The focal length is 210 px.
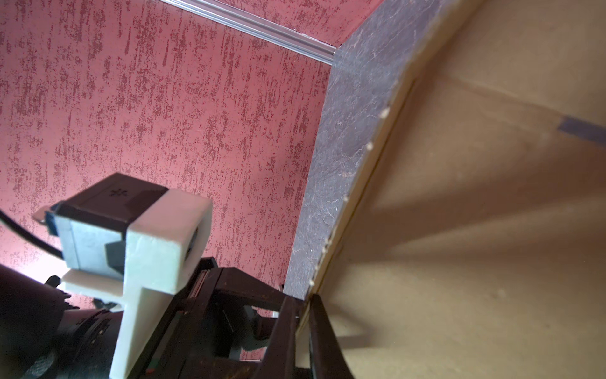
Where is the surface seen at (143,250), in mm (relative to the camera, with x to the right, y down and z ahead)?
(-56, 20, 75)

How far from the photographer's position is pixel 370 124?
0.36 metres

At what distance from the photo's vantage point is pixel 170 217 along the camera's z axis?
0.276 ft

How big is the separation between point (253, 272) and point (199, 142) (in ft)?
1.40

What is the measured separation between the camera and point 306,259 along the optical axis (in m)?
0.54

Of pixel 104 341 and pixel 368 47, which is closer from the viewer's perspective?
pixel 104 341

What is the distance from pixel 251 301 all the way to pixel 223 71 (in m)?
0.63

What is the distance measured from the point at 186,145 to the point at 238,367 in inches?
24.42

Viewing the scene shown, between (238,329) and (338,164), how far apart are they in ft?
1.15

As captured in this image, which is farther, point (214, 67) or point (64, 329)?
point (214, 67)

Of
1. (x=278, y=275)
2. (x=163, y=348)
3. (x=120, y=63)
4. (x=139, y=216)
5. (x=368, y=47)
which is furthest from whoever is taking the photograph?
(x=278, y=275)

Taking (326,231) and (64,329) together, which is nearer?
(64,329)

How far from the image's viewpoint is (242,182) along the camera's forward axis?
66.6 cm

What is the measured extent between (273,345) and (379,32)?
1.527 feet

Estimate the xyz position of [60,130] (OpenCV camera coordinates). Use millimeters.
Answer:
(-619, -140, 533)

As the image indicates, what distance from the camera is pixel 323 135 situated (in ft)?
1.90

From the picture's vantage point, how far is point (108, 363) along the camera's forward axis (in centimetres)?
12.0

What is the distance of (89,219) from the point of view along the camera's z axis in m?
0.07

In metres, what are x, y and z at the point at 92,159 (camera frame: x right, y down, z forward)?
(-0.562, -0.076, 0.560)

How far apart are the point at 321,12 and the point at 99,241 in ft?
1.98

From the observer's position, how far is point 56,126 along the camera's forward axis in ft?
1.74

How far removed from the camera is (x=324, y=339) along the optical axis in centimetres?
6.8

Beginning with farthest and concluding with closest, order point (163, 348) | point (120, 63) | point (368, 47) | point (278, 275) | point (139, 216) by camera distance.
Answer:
1. point (278, 275)
2. point (120, 63)
3. point (368, 47)
4. point (163, 348)
5. point (139, 216)
